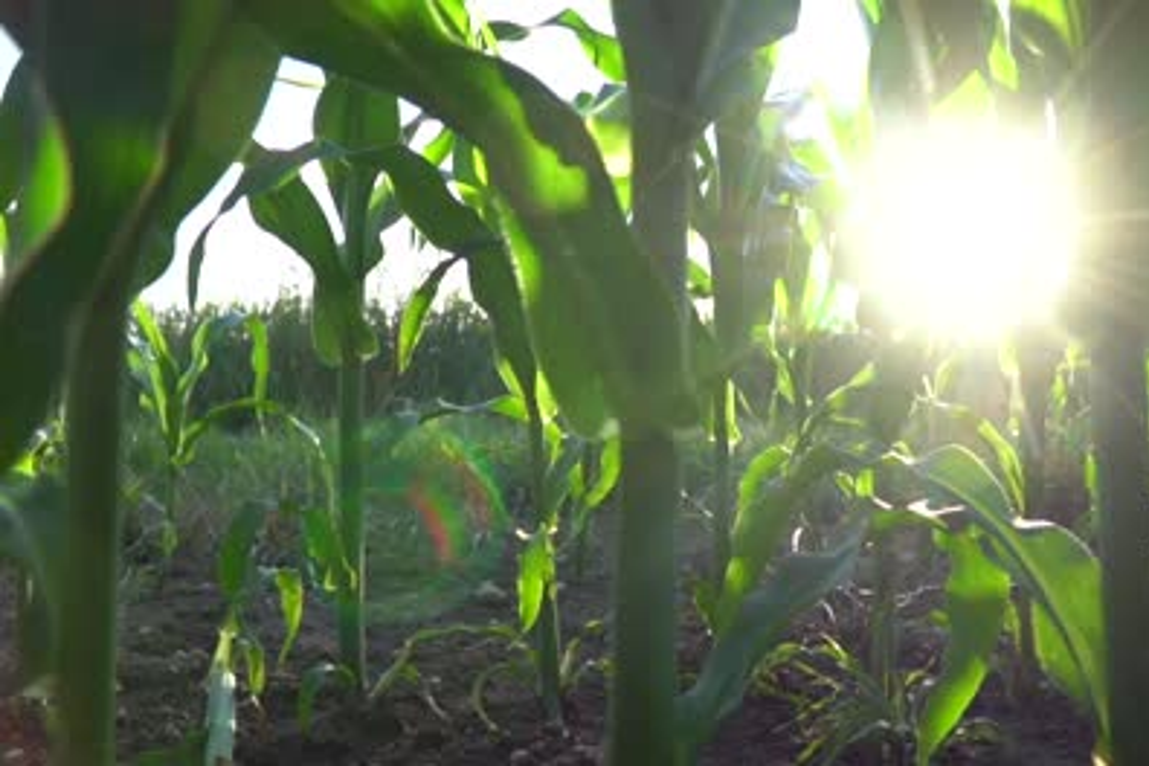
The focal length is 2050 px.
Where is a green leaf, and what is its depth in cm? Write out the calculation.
Position in the image: (1040, 575)
Edges: (953, 445), (1106, 729)
Size in the image = √((1106 - 953)² + (729 - 445)²) = 323 px
True size ≈ 28.4 cm
Distance = focal length · true size / size in the image = 2050 · 28.4 / 323 = 180.2 cm
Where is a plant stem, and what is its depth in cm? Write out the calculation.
Position in the image: (1034, 477)
Edges: (1022, 697), (1037, 332)
Size in the image = √((1037 - 1022)² + (697 - 332)²) = 365 px
True size ≈ 45.1 cm
Distance = focal length · true size / size in the image = 2050 · 45.1 / 365 = 253.3 cm
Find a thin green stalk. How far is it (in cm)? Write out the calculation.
Position in the image: (355, 454)
Edges: (355, 175), (361, 692)
Size in the image = √((361 - 355)² + (692 - 175)²) = 517 px
True size ≈ 64.7 cm
Distance = focal length · true size / size in the image = 2050 · 64.7 / 517 = 256.5 cm
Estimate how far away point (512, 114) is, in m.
1.610
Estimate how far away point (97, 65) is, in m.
1.456
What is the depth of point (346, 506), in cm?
253.8
